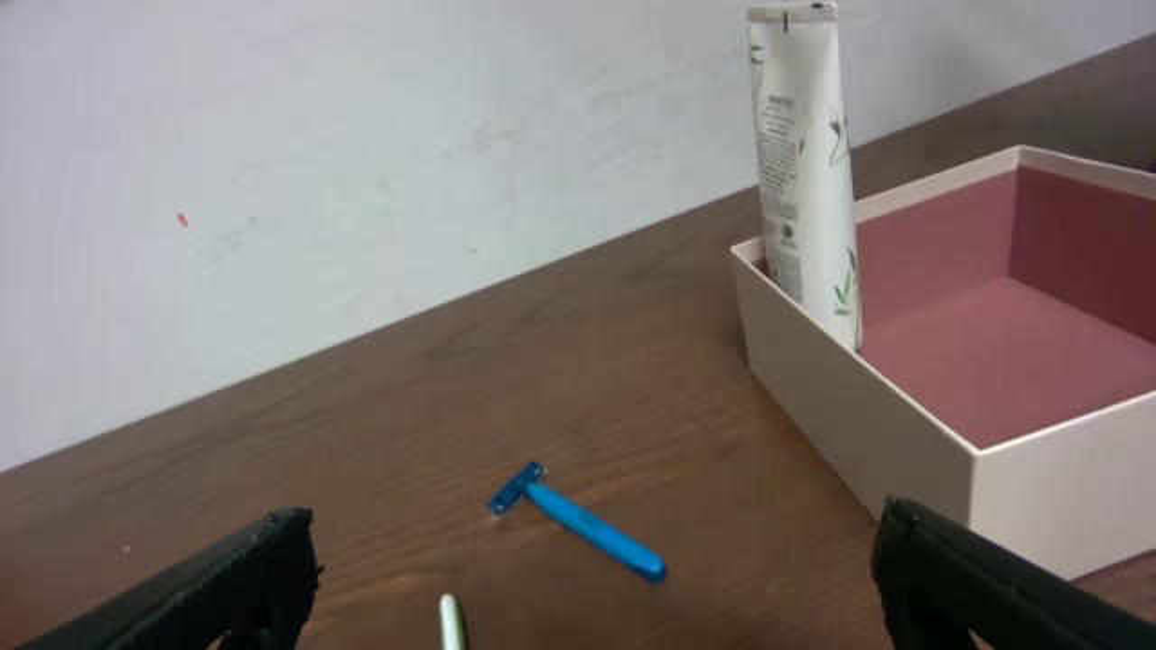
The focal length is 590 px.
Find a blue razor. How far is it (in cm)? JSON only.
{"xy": [627, 551], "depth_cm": 28.2}
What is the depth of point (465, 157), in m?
0.56
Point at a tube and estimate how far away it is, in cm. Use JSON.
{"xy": [797, 83], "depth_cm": 27.5}
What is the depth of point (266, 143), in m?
0.51
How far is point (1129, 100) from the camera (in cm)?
57.0
